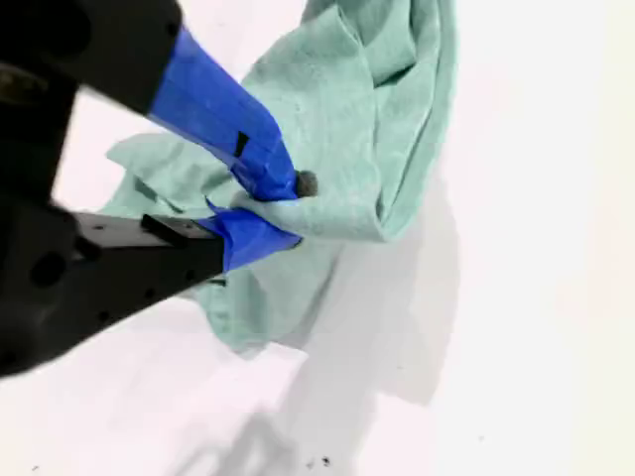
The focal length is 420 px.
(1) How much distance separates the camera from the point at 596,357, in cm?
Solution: Roughly 16.3 centimetres from the viewpoint.
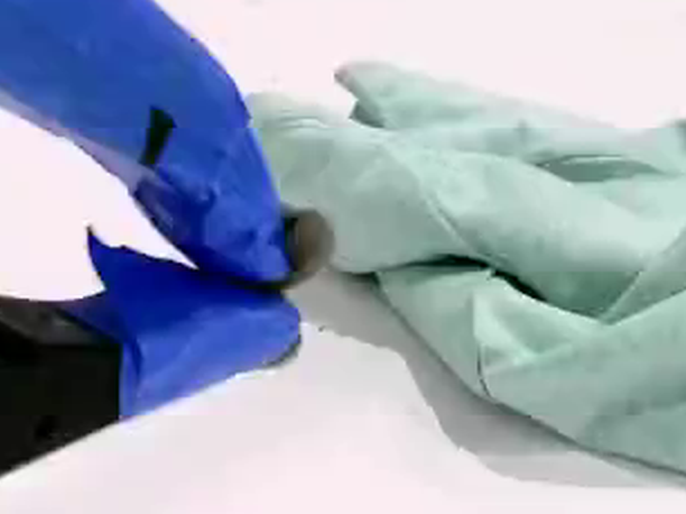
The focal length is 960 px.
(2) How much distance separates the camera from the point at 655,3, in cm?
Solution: Roughly 47.0 centimetres from the viewpoint.
